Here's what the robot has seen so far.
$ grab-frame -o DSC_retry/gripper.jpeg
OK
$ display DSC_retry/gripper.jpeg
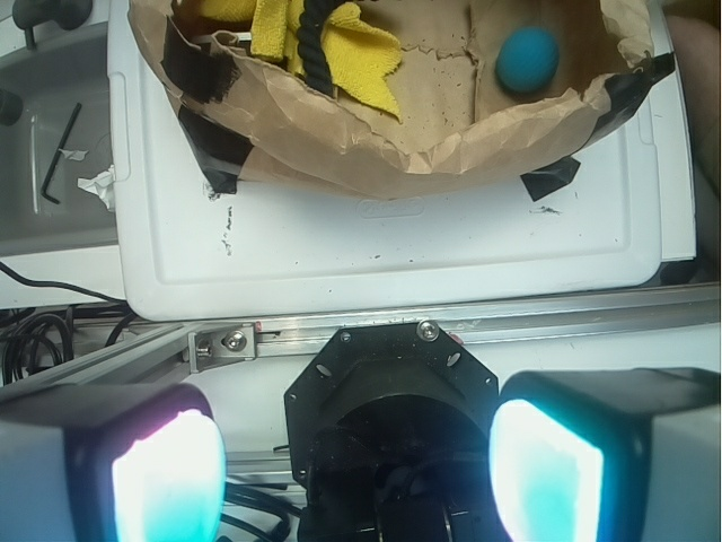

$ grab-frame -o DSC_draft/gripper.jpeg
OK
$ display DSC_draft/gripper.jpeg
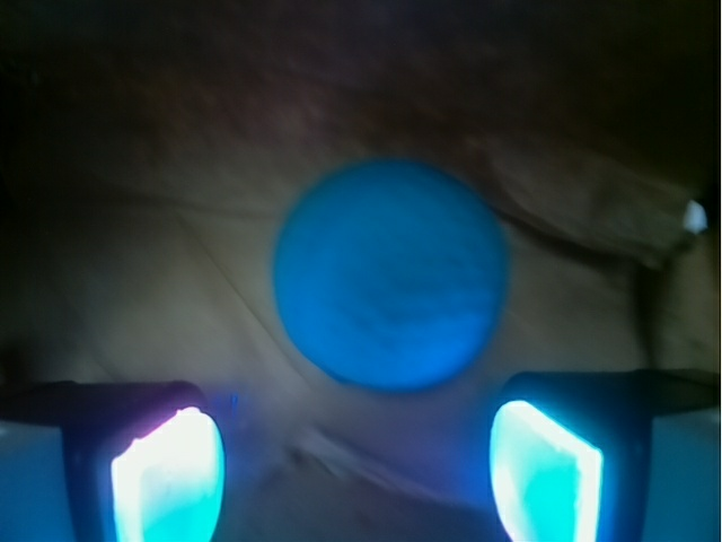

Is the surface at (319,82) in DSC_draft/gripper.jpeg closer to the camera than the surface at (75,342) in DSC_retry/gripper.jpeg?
Yes
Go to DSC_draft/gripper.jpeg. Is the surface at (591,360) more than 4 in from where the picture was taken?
No
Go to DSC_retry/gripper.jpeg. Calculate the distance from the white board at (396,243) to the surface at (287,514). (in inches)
8.6 in
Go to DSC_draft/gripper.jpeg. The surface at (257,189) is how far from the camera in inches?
3.5 in
